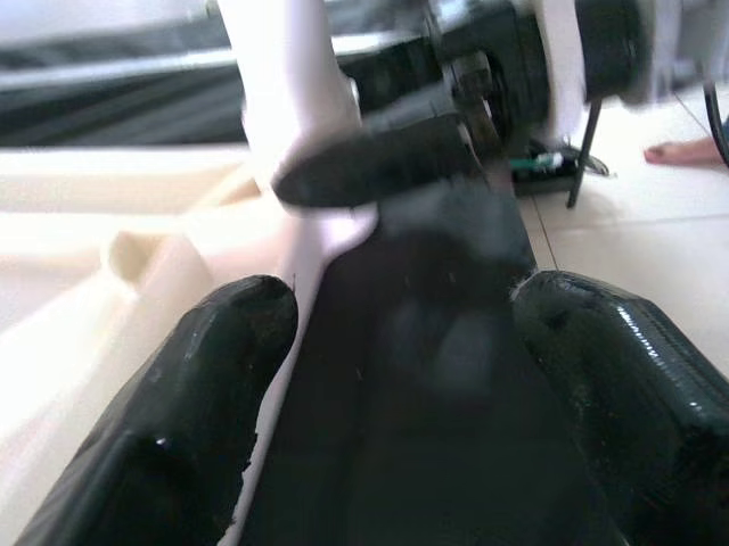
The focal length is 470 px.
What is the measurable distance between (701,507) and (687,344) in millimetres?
20

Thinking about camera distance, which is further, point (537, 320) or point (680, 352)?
point (537, 320)

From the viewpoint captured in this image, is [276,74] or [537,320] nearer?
[537,320]

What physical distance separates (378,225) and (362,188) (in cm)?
9.5

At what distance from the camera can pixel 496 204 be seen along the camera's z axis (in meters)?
0.24

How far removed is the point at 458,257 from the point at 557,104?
0.296 feet

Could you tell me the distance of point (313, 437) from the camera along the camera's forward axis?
16.7 cm

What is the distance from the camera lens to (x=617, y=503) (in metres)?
0.07

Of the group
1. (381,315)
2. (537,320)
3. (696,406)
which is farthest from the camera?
(381,315)

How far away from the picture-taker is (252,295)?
0.09 m

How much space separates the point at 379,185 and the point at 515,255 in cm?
9.8

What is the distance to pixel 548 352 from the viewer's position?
86 millimetres

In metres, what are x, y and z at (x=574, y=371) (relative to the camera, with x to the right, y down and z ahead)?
(0.035, 0.017, 0.078)

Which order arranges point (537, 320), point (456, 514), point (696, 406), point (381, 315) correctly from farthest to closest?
1. point (381, 315)
2. point (456, 514)
3. point (537, 320)
4. point (696, 406)

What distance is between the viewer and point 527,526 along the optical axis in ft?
0.45

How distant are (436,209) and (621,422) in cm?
18.3

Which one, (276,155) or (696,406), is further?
(276,155)

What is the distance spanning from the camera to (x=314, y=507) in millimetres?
151

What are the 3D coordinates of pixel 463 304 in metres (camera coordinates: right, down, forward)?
(0.040, 0.014, 0.200)

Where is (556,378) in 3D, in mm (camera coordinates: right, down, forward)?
(34, 20, 84)

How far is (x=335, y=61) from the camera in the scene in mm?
163

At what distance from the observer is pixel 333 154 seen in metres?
0.14

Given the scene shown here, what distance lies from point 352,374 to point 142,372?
0.12 metres
